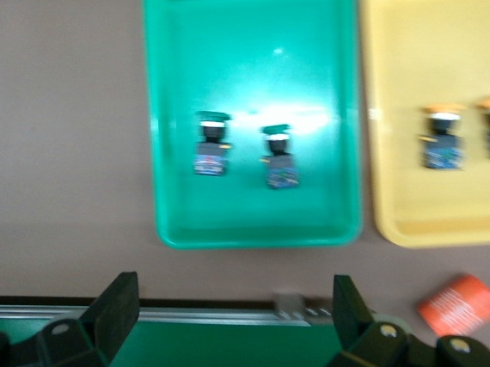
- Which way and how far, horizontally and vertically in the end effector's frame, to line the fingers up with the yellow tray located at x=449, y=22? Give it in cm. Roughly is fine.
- You'd move 25cm right and 20cm up.
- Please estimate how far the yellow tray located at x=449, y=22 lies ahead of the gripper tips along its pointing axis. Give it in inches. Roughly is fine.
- Close to 10in.
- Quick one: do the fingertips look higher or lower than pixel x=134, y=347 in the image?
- In the image, the fingertips appear higher than pixel x=134, y=347.
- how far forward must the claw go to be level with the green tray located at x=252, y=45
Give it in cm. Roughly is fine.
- Approximately 28cm.
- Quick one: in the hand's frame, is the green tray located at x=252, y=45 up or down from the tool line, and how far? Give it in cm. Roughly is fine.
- Move the gripper 18cm up.
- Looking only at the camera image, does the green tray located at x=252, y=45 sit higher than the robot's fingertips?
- Yes.
